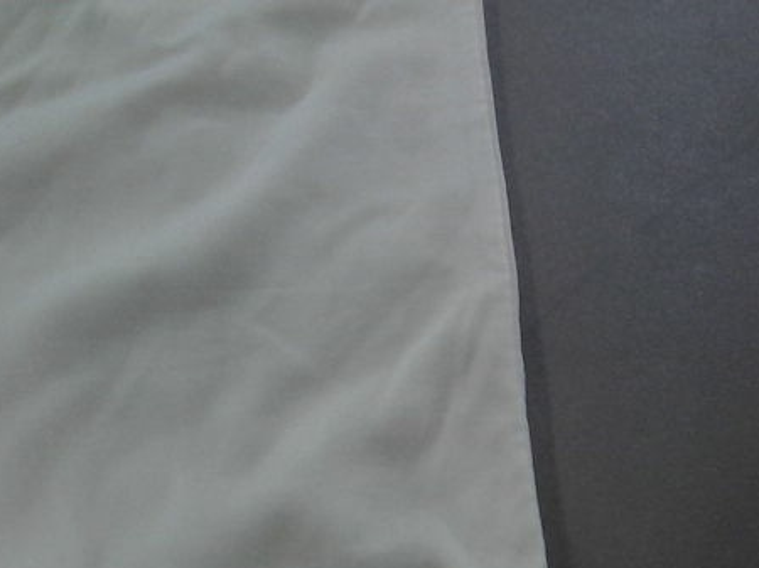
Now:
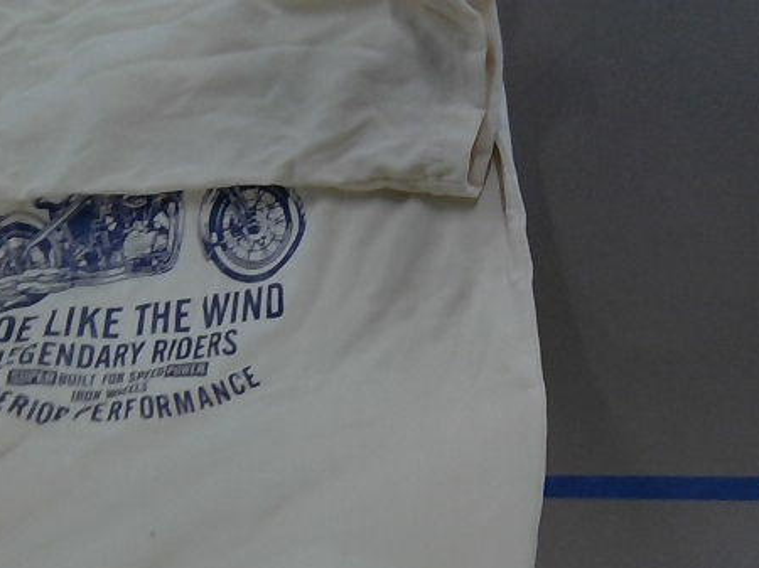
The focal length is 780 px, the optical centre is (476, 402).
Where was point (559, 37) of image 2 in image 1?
[603, 208]
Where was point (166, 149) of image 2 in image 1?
out of view
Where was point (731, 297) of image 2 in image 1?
out of view
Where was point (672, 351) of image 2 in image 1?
out of view
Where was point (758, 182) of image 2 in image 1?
out of view
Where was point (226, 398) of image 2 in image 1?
out of view
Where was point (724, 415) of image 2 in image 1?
out of view
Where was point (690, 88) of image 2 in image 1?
out of view
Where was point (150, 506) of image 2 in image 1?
out of view
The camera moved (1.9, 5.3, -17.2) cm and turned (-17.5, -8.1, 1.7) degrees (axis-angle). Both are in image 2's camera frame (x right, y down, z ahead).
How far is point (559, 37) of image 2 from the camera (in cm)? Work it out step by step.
Same point in image 1: (603, 208)
Lens distortion: small
Without the rotation = (603, 208) rotated by (17.5, 8.1, -1.7) degrees = (737, -96)
Disparity in x = 737 - 559 = 178 px
Pixels from centre = 737 - 476 = 261 px
Depth = (focal length * move right - pixels from centre * move ahead) / disparity = (780 * 1.9 - 261 * (-17.2)) / 178 = (1482 - (-4489.2)) / 178 = 5971.2 / 178 = 33.5 cm
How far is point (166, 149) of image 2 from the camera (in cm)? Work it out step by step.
Same point in image 1: out of view, so can't triangulate
Depth by eye: about 36.0 cm
